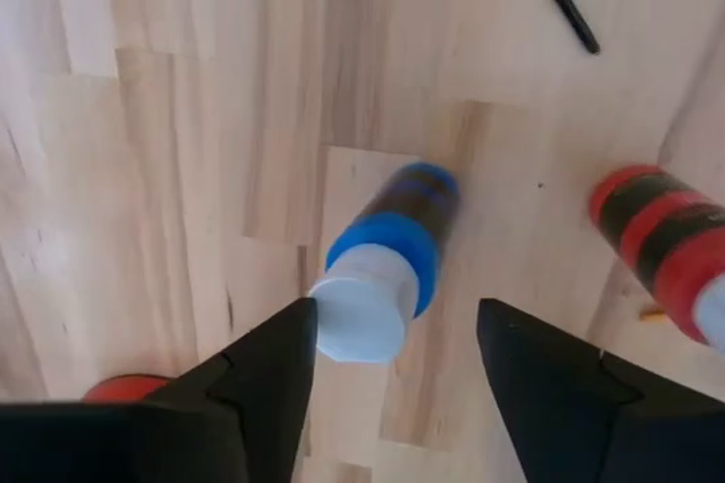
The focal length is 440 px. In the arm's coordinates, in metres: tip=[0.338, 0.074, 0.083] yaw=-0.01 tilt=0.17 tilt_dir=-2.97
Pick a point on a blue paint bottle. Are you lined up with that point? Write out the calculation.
Blue paint bottle: at (381, 266)
Going straight down, the gripper lands at: (400, 321)
Error right in the picture ≈ -0.005 m
Error up in the picture ≈ 0.013 m
Picture right, in the arm's axes = (cos(yaw), sin(yaw)) = (cos(-0.01), sin(-0.01)) = (1.000, -0.010)
Picture up, in the arm's axes = (-sin(yaw), cos(yaw)) = (0.010, 1.000)
Move = error right × picture right + error up × picture up = -0.005 × (1.000, -0.010) + 0.013 × (0.010, 1.000) = (-0.005, 0.013) m
Goal = tip + move = (0.338, 0.074) + (-0.005, 0.013) = (0.333, 0.087) m
Length of the move = √((-0.005)² + 0.013²) = 0.014 m
Lined up (within 0.02 m)? 0.014 < 0.02, so yes
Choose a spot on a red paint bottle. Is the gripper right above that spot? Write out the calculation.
Red paint bottle: at (680, 266)
Going straight down, the gripper lands at: (400, 321)
Error right in the picture ≈ 0.076 m
Error up in the picture ≈ 0.007 m
Picture right, in the arm's axes = (cos(yaw), sin(yaw)) = (cos(-0.01), sin(-0.01)) = (1.000, -0.010)
Picture up, in the arm's axes = (-sin(yaw), cos(yaw)) = (0.010, 1.000)
Move = error right × picture right + error up × picture up = 0.076 × (1.000, -0.010) + 0.007 × (0.010, 1.000) = (0.076, 0.006) m
Goal = tip + move = (0.338, 0.074) + (0.076, 0.006) = (0.414, 0.080) m
Length of the move = √(0.076² + 0.006²) = 0.076 m
Lined up (within 0.02 m)? 0.076 ≥ 0.02, so no
